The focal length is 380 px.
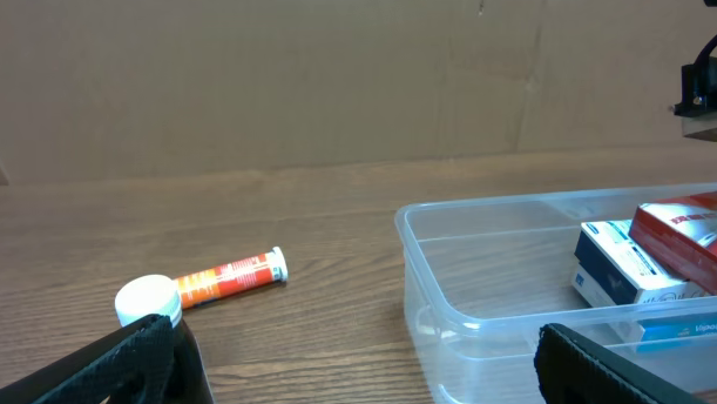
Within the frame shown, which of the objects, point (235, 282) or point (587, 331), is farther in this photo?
point (235, 282)

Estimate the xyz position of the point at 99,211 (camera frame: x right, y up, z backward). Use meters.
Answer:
(-0.342, -0.013, -0.494)

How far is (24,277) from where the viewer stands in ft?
1.238

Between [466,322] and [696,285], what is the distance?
7.42 inches

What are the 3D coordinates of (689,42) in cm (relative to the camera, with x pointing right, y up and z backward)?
(53.6, 25.7, -61.8)

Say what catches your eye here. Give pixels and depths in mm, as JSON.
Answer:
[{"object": "blue-and-white box", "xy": [622, 266], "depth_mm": 286}, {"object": "red box", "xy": [687, 229], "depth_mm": 266}]

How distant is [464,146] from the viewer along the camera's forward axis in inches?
25.39

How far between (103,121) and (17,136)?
0.402ft

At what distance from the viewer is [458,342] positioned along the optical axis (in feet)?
0.679

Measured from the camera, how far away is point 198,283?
0.334 meters

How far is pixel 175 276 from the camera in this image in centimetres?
37.9

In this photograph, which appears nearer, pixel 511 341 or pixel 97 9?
pixel 511 341

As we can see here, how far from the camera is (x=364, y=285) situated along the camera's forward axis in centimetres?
36.7

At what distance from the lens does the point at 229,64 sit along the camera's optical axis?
0.528 metres

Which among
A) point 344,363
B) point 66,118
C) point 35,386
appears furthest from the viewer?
point 66,118

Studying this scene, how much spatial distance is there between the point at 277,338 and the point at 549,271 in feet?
0.851

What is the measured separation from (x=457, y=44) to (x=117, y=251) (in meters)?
0.524

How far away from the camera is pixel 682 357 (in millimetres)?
238
